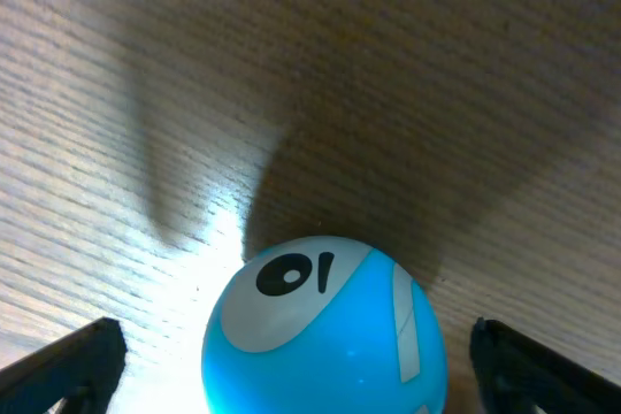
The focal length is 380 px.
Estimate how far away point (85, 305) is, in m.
0.13
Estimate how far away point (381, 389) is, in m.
0.07
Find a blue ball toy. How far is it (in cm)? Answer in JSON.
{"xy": [326, 340], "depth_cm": 7.2}
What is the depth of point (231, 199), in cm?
11.2
